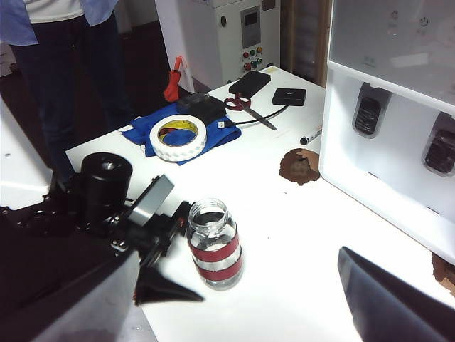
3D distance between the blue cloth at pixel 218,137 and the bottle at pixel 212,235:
34.7 cm
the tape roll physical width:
11.6 cm
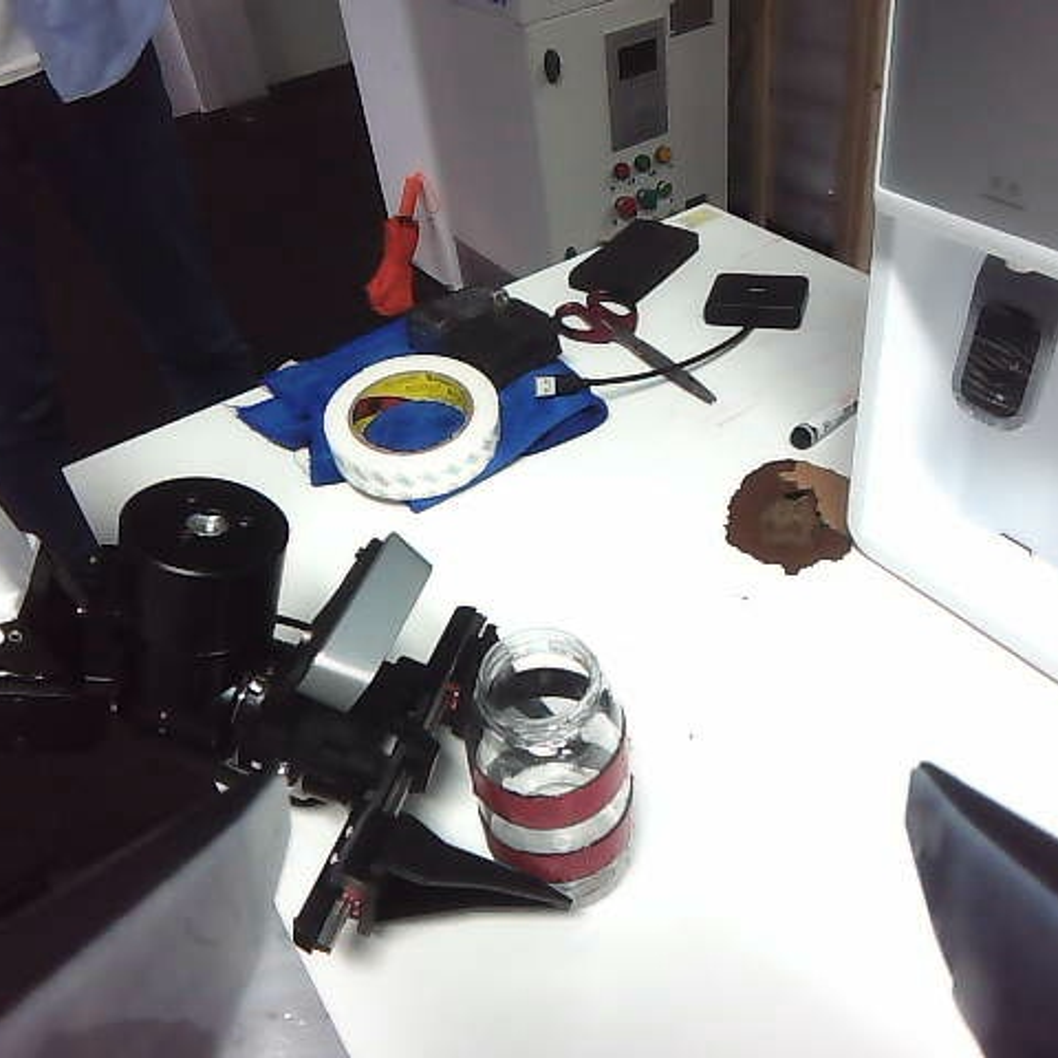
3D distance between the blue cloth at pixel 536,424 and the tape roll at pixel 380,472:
11.4 cm
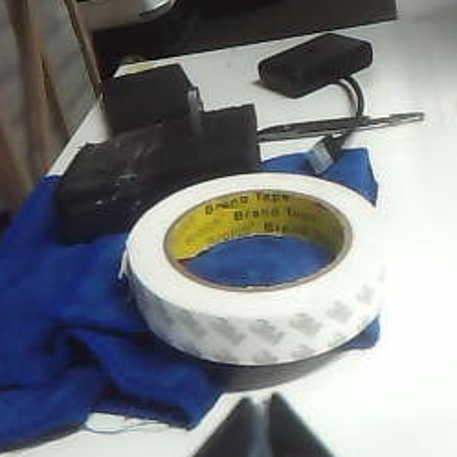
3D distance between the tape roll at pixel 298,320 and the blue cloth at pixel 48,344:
12.6 cm
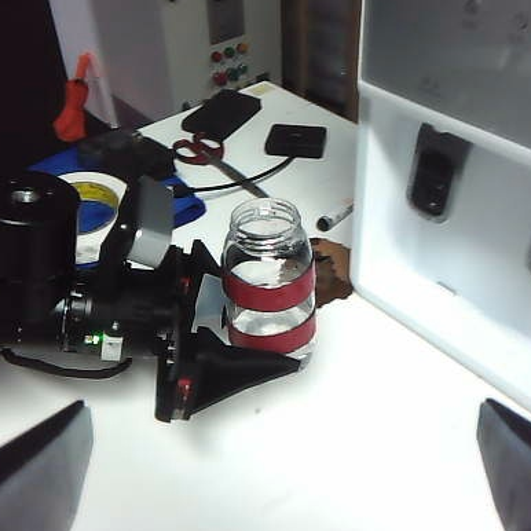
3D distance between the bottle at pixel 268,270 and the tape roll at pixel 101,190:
35.7 cm
